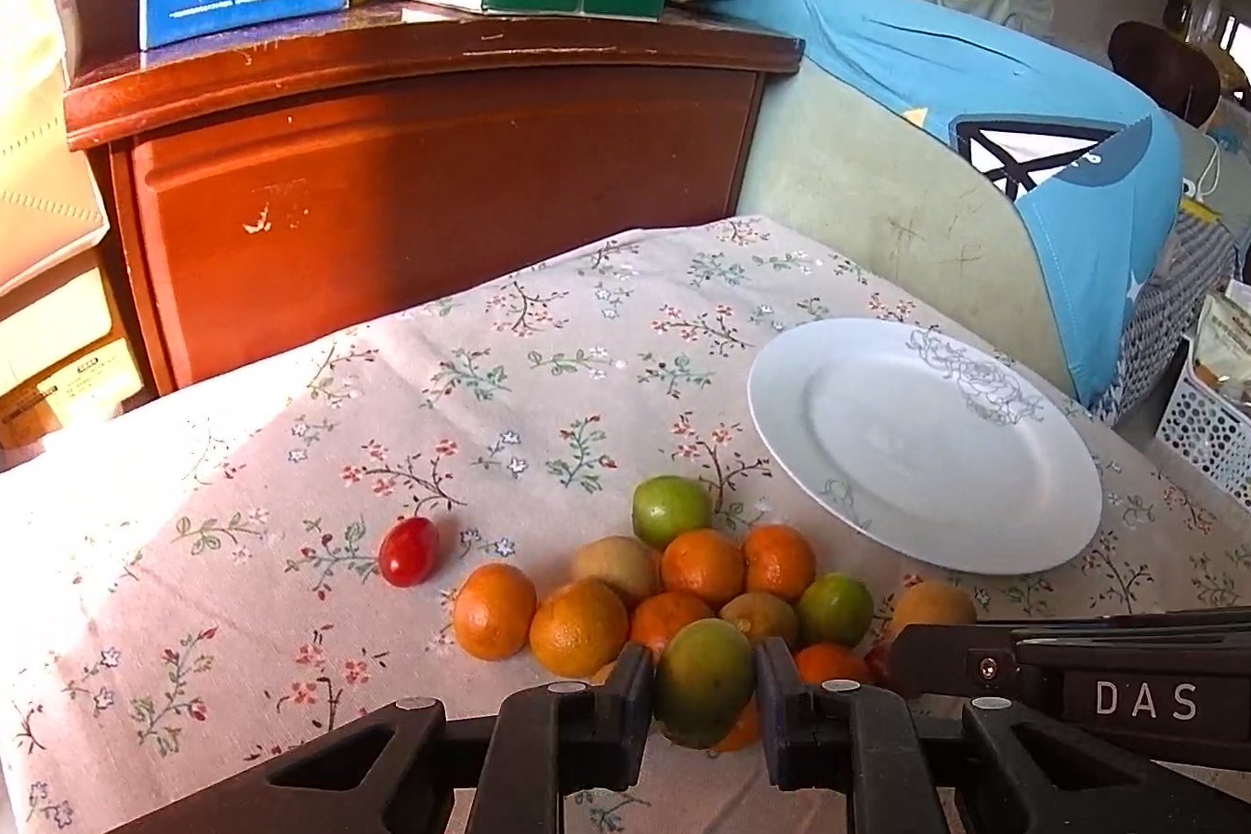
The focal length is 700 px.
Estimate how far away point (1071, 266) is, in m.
0.387
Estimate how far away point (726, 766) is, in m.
0.213
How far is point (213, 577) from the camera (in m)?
0.216
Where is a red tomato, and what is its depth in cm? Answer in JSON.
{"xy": [408, 552], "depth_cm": 23.3}
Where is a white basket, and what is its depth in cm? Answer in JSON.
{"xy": [1249, 443], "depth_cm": 97.6}
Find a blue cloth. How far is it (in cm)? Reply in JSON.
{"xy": [1035, 155], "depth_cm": 37.5}
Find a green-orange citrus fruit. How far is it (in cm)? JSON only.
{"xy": [703, 681], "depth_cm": 13.7}
